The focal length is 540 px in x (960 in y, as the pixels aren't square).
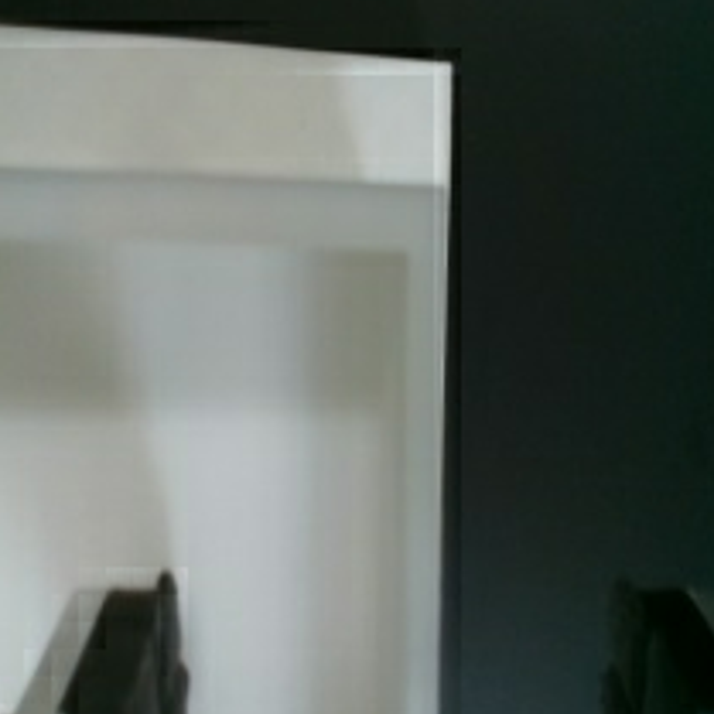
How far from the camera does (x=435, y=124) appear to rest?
0.501 feet

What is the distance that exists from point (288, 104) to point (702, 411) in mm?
153

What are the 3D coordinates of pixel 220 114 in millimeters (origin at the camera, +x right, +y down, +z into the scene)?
(-37, -37, 146)

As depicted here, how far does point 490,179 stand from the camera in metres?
0.18

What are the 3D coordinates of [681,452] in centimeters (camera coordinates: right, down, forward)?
(11.3, 1.9, 18.9)

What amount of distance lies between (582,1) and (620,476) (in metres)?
0.09

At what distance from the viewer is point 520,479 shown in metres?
0.19

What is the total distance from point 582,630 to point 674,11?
0.12 m

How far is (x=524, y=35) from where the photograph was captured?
0.576ft

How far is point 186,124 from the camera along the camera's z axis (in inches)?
5.76

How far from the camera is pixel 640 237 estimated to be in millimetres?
182

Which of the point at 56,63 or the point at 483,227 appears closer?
the point at 56,63

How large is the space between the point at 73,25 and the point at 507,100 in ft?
0.45

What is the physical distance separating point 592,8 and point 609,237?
0.04m

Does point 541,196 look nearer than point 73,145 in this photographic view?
No

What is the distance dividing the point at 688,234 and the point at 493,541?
3.47 inches

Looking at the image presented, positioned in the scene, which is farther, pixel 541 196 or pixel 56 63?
pixel 541 196

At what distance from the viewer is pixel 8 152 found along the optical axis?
0.475ft

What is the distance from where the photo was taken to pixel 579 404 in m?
0.18

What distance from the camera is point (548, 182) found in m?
0.18

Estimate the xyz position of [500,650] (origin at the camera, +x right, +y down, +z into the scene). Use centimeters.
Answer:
(5.0, 5.8, 19.0)
